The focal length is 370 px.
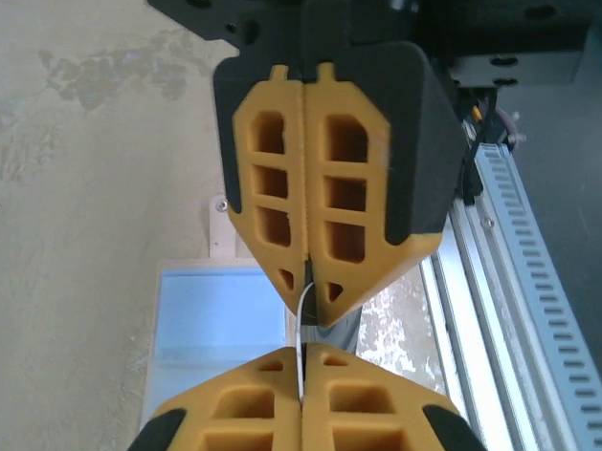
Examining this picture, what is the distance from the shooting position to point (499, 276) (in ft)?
1.10

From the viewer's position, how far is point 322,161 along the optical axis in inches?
3.24

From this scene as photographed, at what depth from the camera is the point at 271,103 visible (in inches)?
3.31

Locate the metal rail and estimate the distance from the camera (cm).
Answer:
[511,285], 33.3 cm

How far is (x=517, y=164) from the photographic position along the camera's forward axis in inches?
15.99

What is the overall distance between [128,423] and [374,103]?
0.27 m

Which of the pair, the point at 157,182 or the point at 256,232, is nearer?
the point at 256,232

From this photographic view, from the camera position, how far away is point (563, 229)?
0.37 metres

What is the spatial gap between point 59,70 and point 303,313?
454 millimetres

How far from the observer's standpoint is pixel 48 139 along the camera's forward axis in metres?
0.36

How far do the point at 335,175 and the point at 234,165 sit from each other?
2.9cm

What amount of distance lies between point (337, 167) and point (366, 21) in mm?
29

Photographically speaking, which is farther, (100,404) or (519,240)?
(519,240)

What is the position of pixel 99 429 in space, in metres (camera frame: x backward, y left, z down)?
(-0.246, 0.135, 0.137)

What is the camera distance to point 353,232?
0.296 ft

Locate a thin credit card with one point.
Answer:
(299,333)

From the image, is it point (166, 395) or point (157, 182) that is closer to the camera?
point (166, 395)

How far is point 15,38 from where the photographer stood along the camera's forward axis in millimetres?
423

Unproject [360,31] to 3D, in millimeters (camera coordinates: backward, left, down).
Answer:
(-71, -11, -37)
